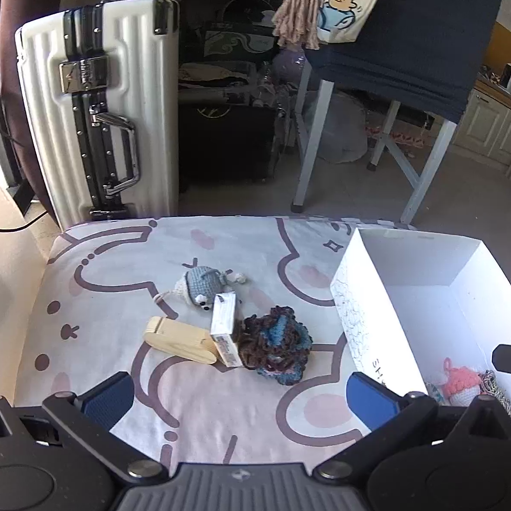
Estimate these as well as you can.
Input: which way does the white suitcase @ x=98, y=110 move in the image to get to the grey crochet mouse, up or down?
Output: Down.
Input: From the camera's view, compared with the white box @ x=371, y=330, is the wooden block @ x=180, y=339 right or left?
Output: Left.
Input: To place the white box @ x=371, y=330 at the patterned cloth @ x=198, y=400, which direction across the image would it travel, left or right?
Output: Left.
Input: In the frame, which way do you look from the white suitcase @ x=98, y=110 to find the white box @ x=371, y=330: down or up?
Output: Down.
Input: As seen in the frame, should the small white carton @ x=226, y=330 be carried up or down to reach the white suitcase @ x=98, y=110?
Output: Up.
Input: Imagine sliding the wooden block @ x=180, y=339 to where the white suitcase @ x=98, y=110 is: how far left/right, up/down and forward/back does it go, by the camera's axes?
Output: Left 13.7 cm, up 31.6 cm and forward 2.0 cm.
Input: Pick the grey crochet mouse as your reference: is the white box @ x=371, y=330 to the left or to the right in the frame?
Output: Right.
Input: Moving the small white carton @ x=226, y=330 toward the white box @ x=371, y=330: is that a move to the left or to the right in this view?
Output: Right.
